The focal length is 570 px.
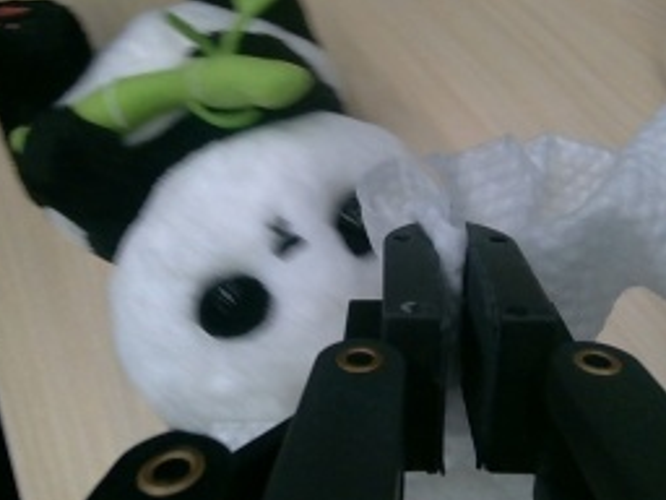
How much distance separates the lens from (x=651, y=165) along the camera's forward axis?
121mm

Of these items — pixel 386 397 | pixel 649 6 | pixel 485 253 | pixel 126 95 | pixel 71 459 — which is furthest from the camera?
pixel 649 6

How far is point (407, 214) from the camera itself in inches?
4.72

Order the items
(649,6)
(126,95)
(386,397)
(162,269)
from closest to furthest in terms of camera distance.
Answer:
(386,397)
(162,269)
(126,95)
(649,6)

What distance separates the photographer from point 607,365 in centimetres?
6.8

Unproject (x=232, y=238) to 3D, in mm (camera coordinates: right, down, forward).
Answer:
(-31, -4, 181)

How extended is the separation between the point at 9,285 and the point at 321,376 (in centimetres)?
30.4

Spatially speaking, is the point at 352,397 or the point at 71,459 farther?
the point at 71,459

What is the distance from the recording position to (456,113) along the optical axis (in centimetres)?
32.4

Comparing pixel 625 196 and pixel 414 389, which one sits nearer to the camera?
pixel 414 389

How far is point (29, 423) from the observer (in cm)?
28.0

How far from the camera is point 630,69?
0.318m

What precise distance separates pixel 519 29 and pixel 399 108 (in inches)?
3.89

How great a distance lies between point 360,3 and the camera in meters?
0.383

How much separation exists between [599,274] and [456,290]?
0.047m

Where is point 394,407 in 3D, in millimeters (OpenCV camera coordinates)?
(7, 17, 62)

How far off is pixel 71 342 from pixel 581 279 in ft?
0.846

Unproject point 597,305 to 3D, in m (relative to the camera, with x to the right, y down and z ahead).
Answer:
(0.062, 0.013, 0.127)

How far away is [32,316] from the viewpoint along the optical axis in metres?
0.308

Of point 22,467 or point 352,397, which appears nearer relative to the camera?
point 352,397

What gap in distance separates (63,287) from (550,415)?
0.971ft

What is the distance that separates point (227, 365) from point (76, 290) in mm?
169

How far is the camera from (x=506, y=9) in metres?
0.358
